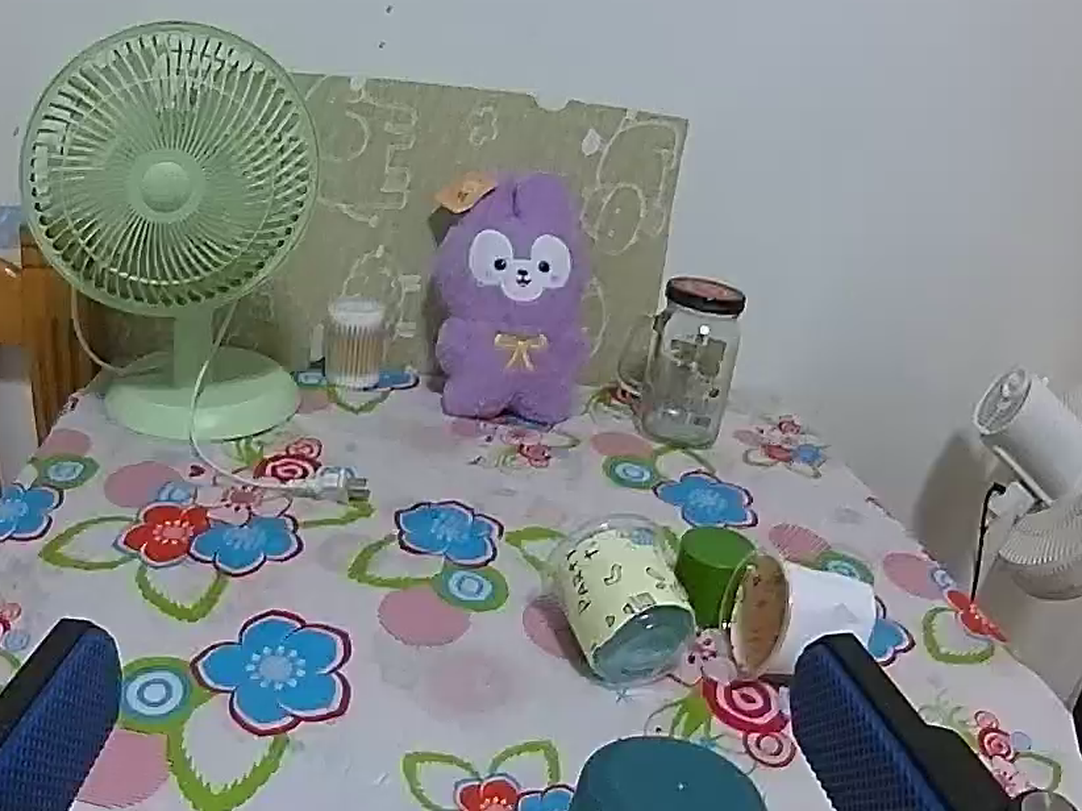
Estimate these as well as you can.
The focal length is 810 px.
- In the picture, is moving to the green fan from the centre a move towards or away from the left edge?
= towards
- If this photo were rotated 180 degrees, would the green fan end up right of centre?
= yes
